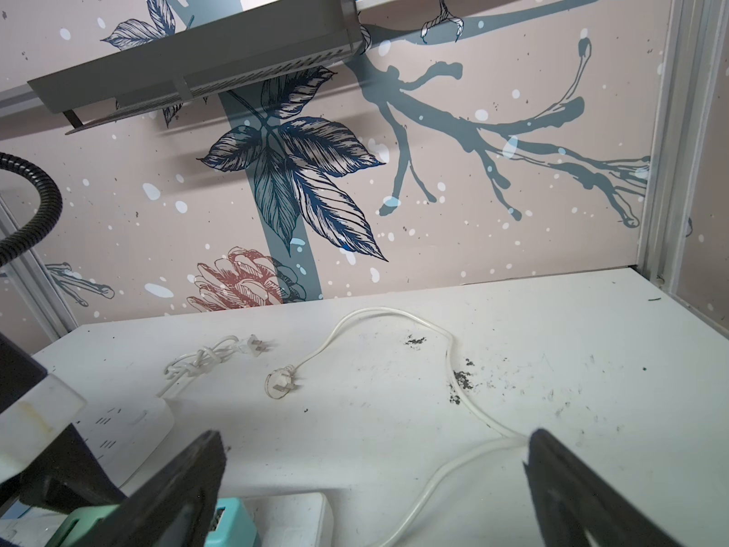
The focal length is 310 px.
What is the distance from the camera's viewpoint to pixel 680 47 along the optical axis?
1.197ft

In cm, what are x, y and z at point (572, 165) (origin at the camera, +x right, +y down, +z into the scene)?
(32.0, -15.6, 45.7)

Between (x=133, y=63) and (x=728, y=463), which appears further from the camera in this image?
(x=133, y=63)

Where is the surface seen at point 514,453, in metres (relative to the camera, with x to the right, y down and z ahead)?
(0.129, 0.144, 0.260)

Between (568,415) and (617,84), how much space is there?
0.422m

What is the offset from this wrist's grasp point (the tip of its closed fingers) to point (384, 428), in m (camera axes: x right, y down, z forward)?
(0.019, 0.097, 0.216)

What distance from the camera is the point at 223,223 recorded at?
604 mm

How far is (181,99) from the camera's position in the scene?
0.368 meters

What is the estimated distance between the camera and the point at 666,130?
1.317 ft

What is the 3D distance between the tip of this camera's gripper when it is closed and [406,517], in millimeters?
192

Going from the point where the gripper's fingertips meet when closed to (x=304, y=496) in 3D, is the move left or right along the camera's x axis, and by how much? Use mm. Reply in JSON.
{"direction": "left", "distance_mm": 48}

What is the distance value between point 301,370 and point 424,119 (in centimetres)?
39.5

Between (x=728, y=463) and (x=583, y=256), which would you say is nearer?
(x=728, y=463)

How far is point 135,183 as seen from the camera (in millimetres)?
601

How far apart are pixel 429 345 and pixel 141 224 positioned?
1.997ft

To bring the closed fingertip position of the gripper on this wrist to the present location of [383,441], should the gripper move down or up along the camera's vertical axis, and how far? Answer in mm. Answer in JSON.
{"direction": "down", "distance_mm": 103}

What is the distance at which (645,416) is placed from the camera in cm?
26.1

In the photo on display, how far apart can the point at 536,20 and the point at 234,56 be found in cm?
39.0

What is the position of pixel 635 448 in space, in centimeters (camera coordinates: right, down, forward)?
(21.9, 13.2, 24.1)

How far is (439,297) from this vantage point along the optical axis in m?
0.506

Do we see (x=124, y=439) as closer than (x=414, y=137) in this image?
Yes

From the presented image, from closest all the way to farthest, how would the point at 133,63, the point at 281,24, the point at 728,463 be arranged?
the point at 728,463
the point at 281,24
the point at 133,63

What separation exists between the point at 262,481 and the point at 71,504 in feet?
0.446

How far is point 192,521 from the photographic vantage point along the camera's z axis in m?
0.083

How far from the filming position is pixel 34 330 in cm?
71.0

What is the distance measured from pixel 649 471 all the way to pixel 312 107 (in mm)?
564

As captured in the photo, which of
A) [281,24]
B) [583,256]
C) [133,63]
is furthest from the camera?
[583,256]
